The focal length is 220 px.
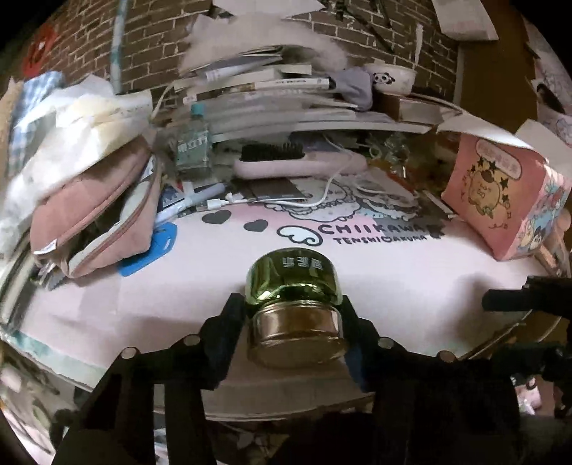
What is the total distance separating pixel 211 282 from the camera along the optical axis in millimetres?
144

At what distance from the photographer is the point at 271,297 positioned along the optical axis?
9.3cm

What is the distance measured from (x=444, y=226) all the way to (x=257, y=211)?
0.223 meters

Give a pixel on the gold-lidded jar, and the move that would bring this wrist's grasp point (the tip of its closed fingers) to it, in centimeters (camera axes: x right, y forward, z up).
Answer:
[297,308], offset (0.5, -4.4, 0.9)

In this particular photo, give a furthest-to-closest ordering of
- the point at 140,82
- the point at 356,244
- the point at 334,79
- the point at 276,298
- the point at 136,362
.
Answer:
the point at 140,82, the point at 334,79, the point at 356,244, the point at 276,298, the point at 136,362

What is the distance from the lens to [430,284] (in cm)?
14.9

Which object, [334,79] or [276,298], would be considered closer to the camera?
[276,298]

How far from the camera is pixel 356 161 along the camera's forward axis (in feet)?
0.963

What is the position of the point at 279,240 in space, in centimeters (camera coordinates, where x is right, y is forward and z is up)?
(-0.5, 18.3, 0.3)

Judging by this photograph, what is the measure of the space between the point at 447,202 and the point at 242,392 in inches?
13.57

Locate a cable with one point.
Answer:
(322, 200)

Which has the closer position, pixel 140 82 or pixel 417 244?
pixel 417 244

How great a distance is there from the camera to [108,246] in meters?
0.110

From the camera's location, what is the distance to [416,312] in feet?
0.423

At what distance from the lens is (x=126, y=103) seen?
0.114 m

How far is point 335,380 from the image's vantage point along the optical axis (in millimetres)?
96

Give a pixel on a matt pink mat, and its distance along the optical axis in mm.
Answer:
(393, 279), 153 mm

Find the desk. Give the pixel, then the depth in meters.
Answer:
(411, 286), 0.147 meters

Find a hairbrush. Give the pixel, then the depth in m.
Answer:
(297, 163), 0.270 m

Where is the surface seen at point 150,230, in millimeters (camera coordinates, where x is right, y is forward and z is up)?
(-107, 150, 11)

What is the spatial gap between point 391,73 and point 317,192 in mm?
298

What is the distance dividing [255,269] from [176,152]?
0.247 meters
